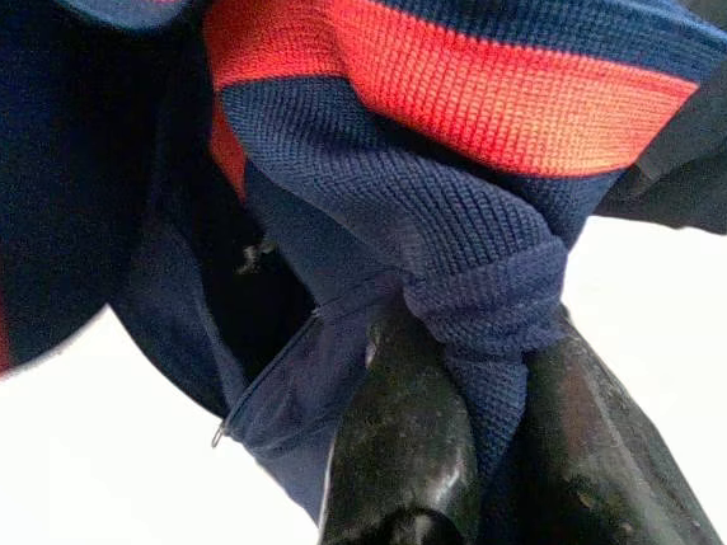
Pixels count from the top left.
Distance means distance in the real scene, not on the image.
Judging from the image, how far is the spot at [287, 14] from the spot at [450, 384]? 53 mm
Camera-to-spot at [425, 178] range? 61 mm
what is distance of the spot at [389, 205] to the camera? 64 mm
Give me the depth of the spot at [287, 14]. 69 mm
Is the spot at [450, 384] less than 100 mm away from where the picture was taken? yes
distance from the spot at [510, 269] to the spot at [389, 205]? 17 mm
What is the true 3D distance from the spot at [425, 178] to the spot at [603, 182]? 23 mm
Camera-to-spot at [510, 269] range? 60 mm
